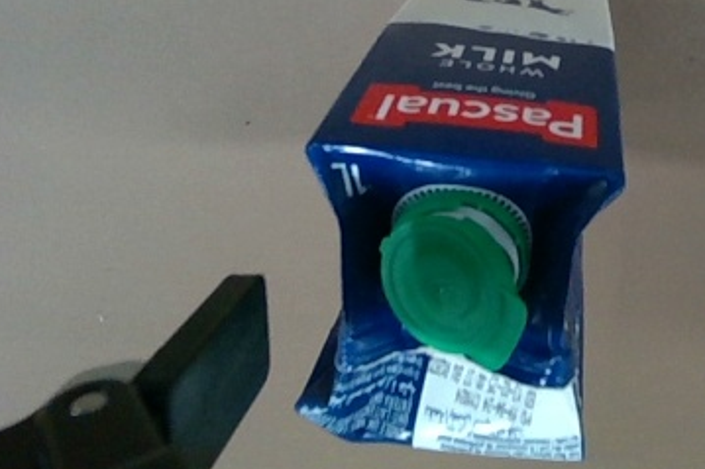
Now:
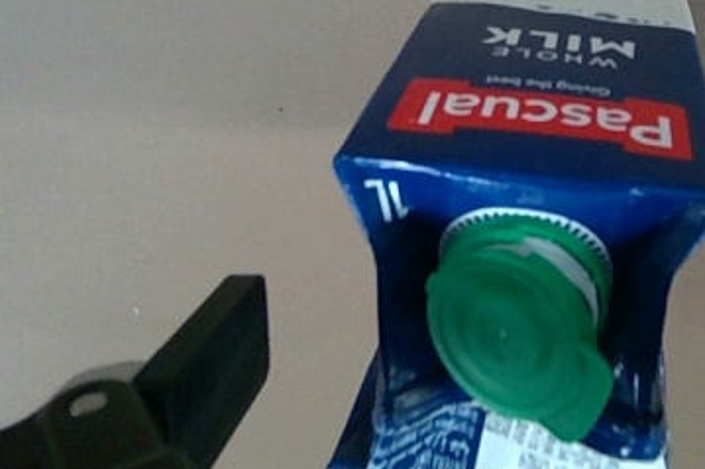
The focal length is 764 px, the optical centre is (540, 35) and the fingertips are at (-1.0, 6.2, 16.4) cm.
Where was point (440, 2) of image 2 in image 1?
[397, 22]
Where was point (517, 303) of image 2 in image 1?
[453, 259]
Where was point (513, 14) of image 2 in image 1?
[459, 33]
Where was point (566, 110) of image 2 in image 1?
[498, 109]
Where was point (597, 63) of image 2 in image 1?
[527, 73]
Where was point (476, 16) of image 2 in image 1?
[427, 34]
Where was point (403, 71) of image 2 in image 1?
[363, 78]
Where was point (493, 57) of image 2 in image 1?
[440, 67]
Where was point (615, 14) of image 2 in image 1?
[546, 34]
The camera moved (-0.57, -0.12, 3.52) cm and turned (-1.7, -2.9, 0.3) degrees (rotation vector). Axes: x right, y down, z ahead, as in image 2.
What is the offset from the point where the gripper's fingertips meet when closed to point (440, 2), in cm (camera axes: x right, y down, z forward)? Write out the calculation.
Same point in image 1: (397, 22)
Lens distortion: small
Corrected for the turn = (397, 22) rotated by (1.7, 2.9, -0.3) degrees = (436, 0)
Disparity in x = 436 - 440 = -4 px, too small to triangulate
Depth by eye ≈ 20.2 cm
Right of the camera = (x - centre x) * depth / focal length = (440 - 540) * 20.2 / 764 = -2.6 cm
Down from the camera = (y - centre y) * depth / focal length = (2 - 35) * 20.2 / 764 = -0.9 cm
Offset = (right, down, depth) - fingertips = (-2.6, -0.9, 20.2) - (-1.0, 6.2, 16.4) = (-1.6, -7.1, 3.8) cm
If I closed now, would that point be between the fingertips? no
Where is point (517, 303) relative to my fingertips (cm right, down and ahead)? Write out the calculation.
Same point in image 1: (453, 259)
Lens distortion: small
Corrected for the turn = (453, 259) rotated by (1.7, 2.9, -0.3) degrees = (494, 234)
Disparity in y = 234 - 303 = -69 px
Pixels from centre = 234 - 35 = 199 px
Depth = (focal length * move down - pixels from centre * move ahead) / disparity = (764 * (-0.12) - 199 * 3.52) / (-69) = (-91.68 - 700.48) / (-69) = -792.16 / (-69) = 11.5 cm
Right of the camera = (x - centre x) * depth / focal length = (517 - 540) * 11.5 / 764 = -0.3 cm
Down from the camera = (y - centre y) * depth / focal length = (303 - 35) * 11.5 / 764 = 4.0 cm
Offset = (right, down, depth) - fingertips = (-0.3, 4.0, 11.5) - (-1.0, 6.2, 16.4) = (0.7, -2.2, -4.9) cm
If I closed now, would that point be between the fingertips? no
